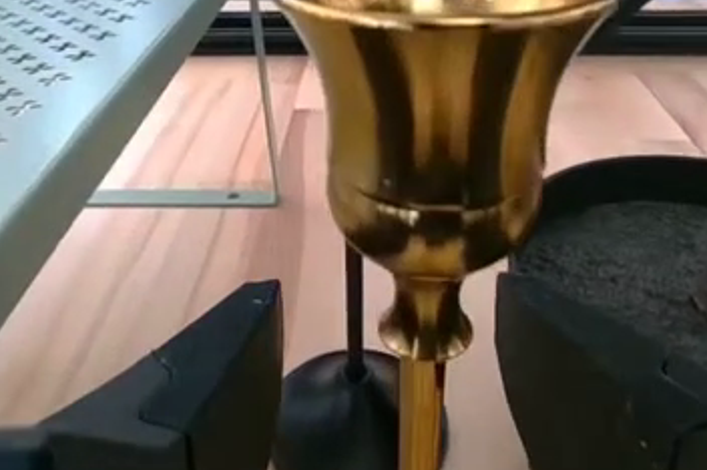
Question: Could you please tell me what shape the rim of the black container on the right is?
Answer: The rim of the black container is round.

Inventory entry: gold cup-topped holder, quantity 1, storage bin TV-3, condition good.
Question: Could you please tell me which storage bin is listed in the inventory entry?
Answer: The storage bin listed is TV-3.

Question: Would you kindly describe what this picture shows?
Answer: A shiny gold cup-topped holder stands between two black gripper fingers, with a pale perforated rack, a black stand and a round black container around it on a wood-grain surface.

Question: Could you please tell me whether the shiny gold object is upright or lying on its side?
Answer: The shiny gold object is upright.

Question: The gold candle stick holder seen at (448, 127) closer than 2 cm to the fingertips? Reply YES or NO.
Answer: NO

